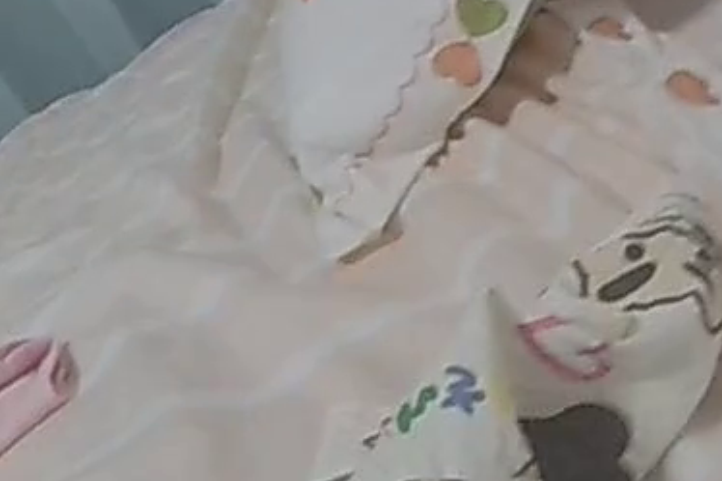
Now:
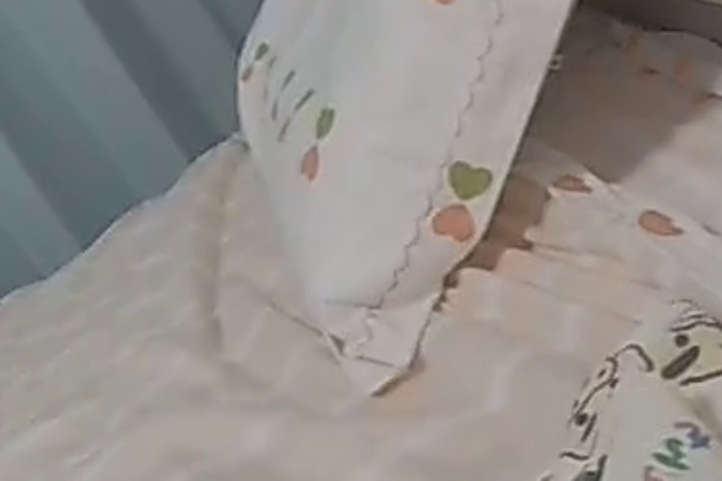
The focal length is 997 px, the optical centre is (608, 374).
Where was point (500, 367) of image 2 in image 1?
[474, 248]
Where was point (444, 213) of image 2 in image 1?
[449, 50]
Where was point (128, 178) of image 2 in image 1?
out of view
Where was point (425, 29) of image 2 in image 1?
out of view
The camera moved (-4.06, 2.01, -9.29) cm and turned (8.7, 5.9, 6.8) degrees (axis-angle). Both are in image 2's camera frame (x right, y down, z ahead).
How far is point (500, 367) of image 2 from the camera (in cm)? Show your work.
Match in image 1: (474, 248)
Lens distortion: small
Corrected for the turn = (474, 248) rotated by (-8.7, -5.9, -6.8) degrees = (364, 422)
Shift in x = 364 - 500 = -136 px
Pixels from centre = 364 - 608 = -244 px
Depth = (focal length · move right - pixels from centre · move ahead) / shift = (997 · (-4.06) - (-244) · (-9.29)) / (-136) = (-4047.82 - 2266.76) / (-136) = -6314.58 / (-136) = 46.4 cm
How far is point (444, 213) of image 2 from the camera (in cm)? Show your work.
Match in image 1: (449, 50)
Lens distortion: too large to triangulate
Depth ≈ 52.4 cm
